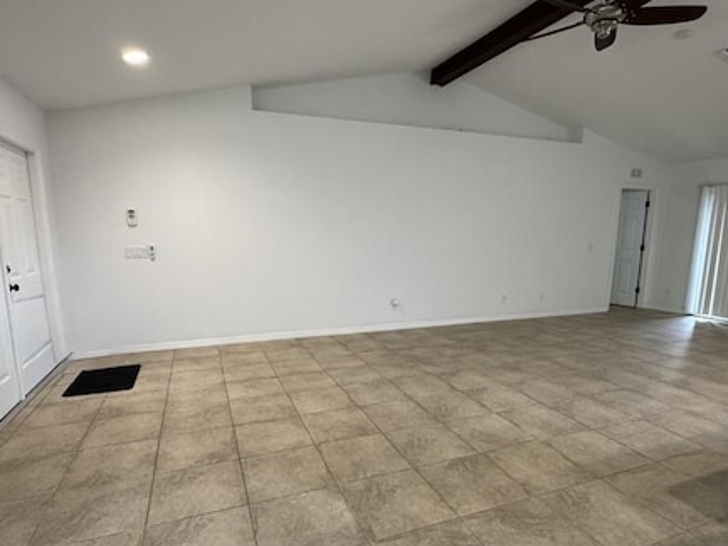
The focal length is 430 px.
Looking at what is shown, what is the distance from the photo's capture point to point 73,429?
2.88 meters

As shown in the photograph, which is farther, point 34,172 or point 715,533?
point 34,172

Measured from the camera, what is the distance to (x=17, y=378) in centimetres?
329

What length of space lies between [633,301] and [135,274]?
7890 millimetres

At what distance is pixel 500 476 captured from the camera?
2276 millimetres

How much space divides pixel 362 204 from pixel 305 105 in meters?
1.34

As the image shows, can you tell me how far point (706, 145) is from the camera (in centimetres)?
627

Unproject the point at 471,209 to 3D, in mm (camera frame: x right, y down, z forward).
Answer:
(1507, -860, 6097)

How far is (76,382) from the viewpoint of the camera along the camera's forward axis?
12.5 feet

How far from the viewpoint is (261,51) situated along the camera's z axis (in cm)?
387

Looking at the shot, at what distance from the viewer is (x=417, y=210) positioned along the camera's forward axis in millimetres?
5805

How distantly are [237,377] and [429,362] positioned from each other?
1.90m

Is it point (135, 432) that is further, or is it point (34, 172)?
point (34, 172)

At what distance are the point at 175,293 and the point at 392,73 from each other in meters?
3.79

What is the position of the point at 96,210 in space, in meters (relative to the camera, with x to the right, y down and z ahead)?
(-2.73, -0.61, 4.50)

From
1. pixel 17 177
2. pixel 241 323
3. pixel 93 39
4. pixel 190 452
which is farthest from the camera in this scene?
pixel 241 323

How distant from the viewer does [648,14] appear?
3249mm

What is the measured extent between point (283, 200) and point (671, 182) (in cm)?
648

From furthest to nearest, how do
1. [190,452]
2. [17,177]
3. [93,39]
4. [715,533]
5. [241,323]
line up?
1. [241,323]
2. [17,177]
3. [93,39]
4. [190,452]
5. [715,533]

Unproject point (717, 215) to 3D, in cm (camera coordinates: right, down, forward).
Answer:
(545, -85, 669)

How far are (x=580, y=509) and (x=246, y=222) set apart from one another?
421 cm

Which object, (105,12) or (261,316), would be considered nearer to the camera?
(105,12)

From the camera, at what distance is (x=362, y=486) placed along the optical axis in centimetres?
219
